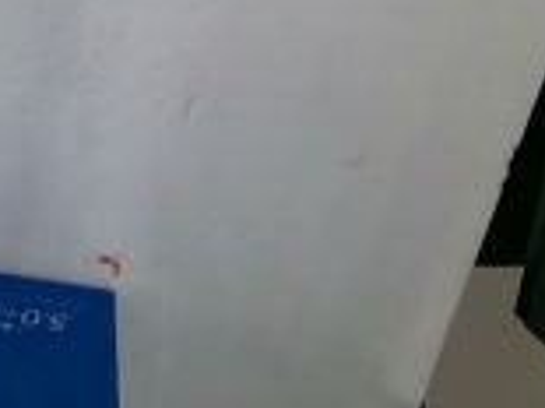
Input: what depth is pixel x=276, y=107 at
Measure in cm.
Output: 29.2 cm
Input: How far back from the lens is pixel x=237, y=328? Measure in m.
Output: 0.329 m
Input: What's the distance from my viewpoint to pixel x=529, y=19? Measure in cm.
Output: 29.9 cm
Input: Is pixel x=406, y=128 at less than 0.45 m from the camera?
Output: Yep
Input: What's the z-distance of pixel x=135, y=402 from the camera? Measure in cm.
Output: 33.4 cm
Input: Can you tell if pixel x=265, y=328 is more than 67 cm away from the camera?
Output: Nope
